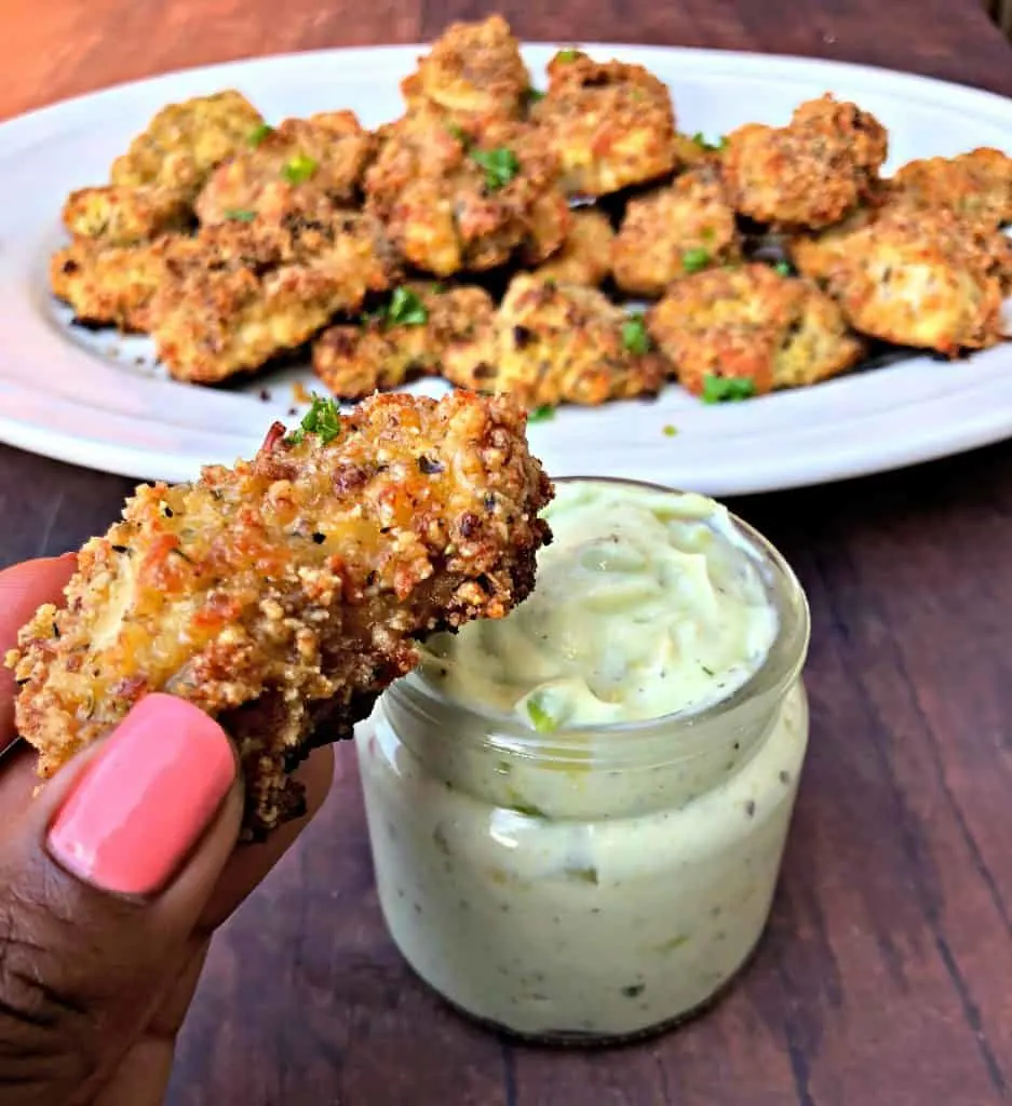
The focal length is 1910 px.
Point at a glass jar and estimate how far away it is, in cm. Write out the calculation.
Position in the image: (588, 843)
Edge pixels: (388, 927), (804, 750)
Span in pixels = sqrt((804 - 388)^2 + (927 - 750)^2) = 452 px
Actual span: about 6.2 cm
Depth = focal length * actual span / span in pixels = 1910 * 6.2 / 452 = 26.2 cm
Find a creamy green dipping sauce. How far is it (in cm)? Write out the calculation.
Position in the image: (621, 614)
Edge pixels: (442, 687), (756, 561)
Span in pixels = sqrt((756 - 442)^2 + (687 - 561)^2) = 338 px
Actual span: about 4.6 cm
Depth = focal length * actual span / span in pixels = 1910 * 4.6 / 338 = 26.0 cm
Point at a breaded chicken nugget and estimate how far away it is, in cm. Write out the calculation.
Position in the image: (266, 288)
Edge pixels: (154, 341), (382, 233)
Span in pixels = sqrt((382 - 154)^2 + (341 - 233)^2) = 252 px
Actual span: about 5.2 cm
Depth = focal length * actual span / span in pixels = 1910 * 5.2 / 252 = 39.4 cm
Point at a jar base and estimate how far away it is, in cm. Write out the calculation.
Position in the image: (594, 1040)
Edge pixels: (455, 1013), (733, 986)
Span in pixels = sqrt((733 - 455)^2 + (1013 - 986)^2) = 279 px
Actual span: about 4.0 cm
Depth = focal length * actual span / span in pixels = 1910 * 4.0 / 279 = 27.4 cm
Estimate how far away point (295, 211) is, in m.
0.414
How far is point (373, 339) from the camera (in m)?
0.389
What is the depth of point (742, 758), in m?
0.259
